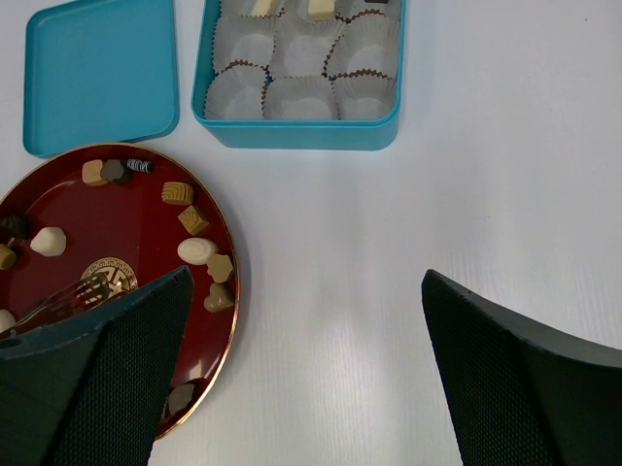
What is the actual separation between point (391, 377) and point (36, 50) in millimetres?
540

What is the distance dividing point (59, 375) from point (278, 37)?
0.367 metres

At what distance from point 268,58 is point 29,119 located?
11.34 inches

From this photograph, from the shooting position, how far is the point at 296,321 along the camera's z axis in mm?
350

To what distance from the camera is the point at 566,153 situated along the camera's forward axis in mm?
331

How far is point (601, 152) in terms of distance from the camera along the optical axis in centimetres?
32.6

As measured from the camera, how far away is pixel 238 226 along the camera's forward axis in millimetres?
374

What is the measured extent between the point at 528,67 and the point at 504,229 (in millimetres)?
154

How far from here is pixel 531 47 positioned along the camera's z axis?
1.148 feet

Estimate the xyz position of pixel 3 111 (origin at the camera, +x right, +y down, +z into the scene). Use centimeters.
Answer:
(-36.7, -14.4, 44.7)

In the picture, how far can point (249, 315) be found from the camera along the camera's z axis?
35.9 centimetres

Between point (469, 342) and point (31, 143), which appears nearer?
point (469, 342)

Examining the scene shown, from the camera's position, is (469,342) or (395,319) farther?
(395,319)

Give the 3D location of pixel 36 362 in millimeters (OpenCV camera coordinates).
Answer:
(-48, 23, 66)

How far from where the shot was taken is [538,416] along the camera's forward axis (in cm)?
7.3

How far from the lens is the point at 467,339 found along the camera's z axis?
0.106 meters

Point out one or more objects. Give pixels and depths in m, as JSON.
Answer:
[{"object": "plate", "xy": [146, 233], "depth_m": 0.387}]

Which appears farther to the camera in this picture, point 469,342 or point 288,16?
point 288,16
